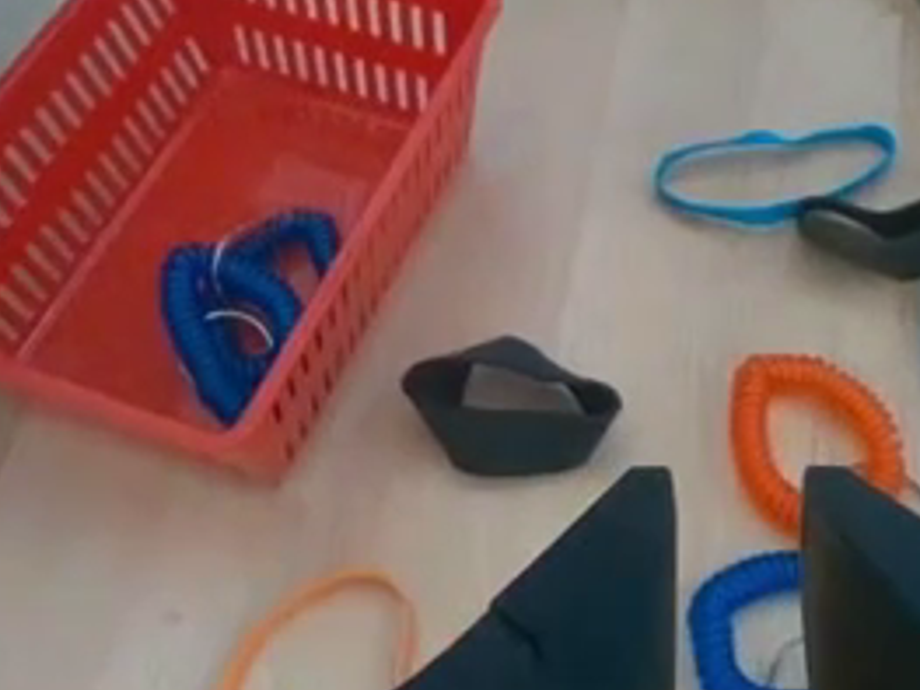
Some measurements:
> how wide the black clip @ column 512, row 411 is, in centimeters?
3.7 cm
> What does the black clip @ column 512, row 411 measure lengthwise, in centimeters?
5.4 cm
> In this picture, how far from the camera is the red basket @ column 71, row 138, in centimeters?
31.8 cm
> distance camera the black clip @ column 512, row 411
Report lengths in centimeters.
29.2 cm
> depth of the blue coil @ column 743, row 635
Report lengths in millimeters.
279 mm
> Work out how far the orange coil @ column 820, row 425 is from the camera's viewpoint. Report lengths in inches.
12.2 in
